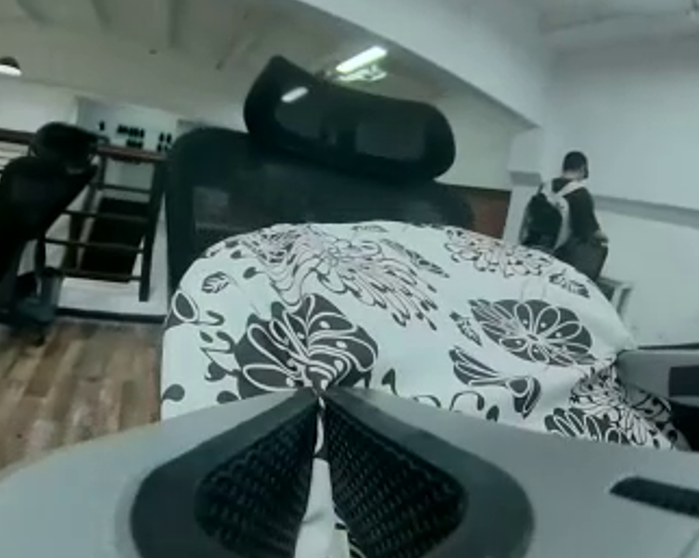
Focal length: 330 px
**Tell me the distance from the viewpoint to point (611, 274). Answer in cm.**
260.4 centimeters or so.

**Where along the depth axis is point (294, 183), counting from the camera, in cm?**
42.7 centimeters or so.

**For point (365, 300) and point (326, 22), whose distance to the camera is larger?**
My answer is point (326, 22).

